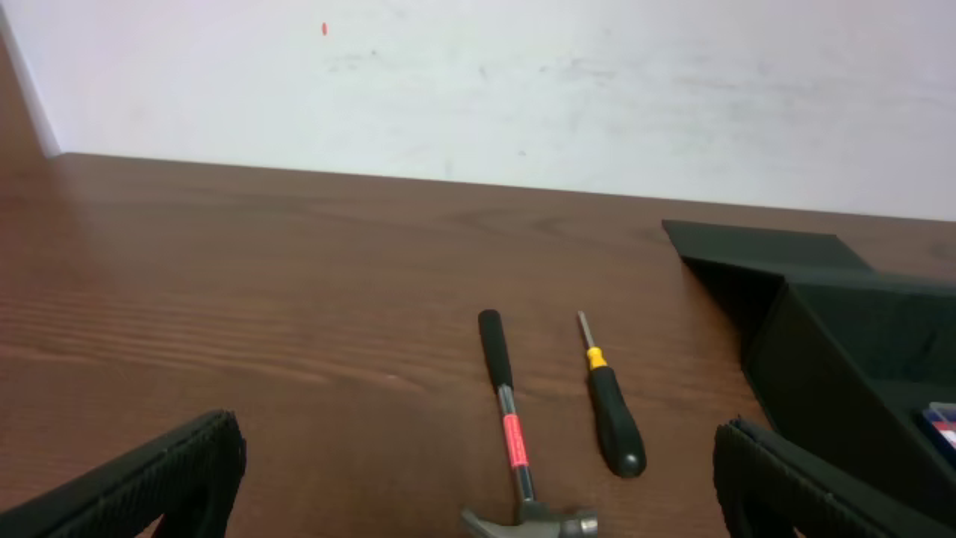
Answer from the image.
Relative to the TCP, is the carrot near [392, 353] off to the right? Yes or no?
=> I can't tell, because I don't see any carrot.
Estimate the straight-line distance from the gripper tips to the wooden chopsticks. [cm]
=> I can't tell, because I don't see any wooden chopsticks.
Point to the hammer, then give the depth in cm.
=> [510, 426], 28.3 centimetres
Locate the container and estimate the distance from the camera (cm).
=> [853, 336], 32.8 centimetres
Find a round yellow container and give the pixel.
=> No round yellow container in view, so I can't say.
